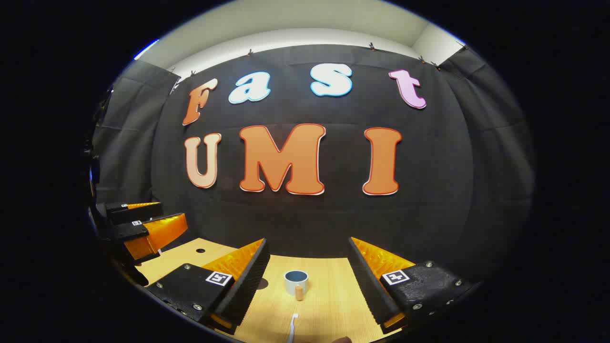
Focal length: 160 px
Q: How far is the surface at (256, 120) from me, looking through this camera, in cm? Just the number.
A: 60.5
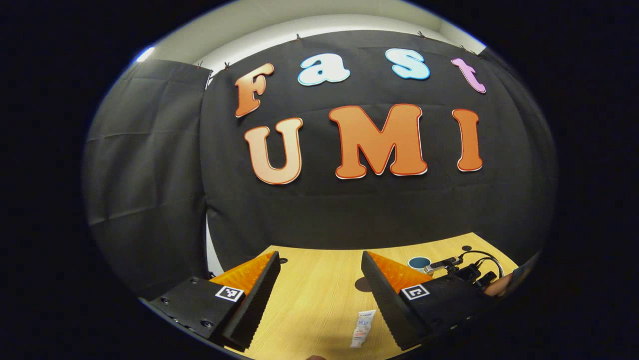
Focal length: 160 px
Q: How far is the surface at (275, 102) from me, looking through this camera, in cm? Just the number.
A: 63.2
